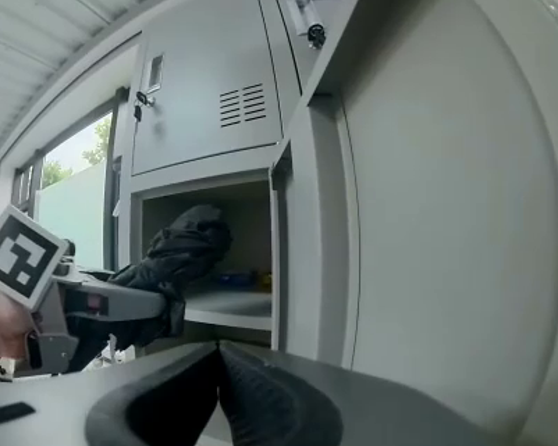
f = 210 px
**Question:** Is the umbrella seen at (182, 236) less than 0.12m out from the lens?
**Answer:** No

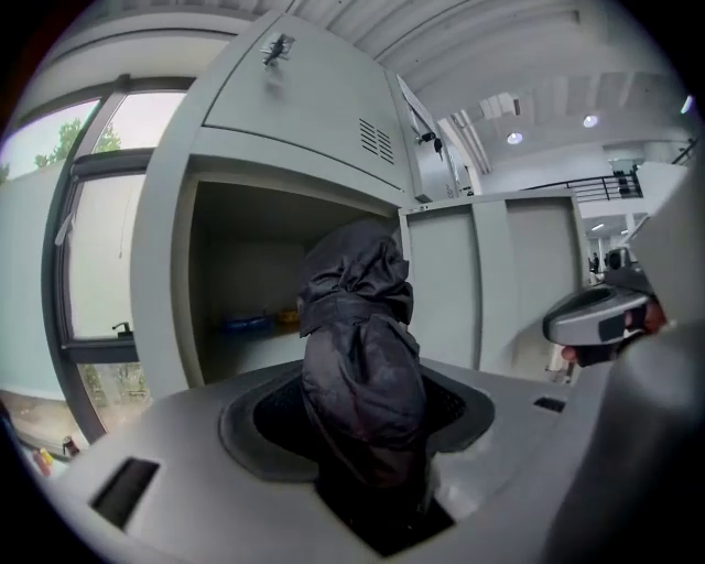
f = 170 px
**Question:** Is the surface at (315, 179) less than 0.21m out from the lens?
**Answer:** Yes

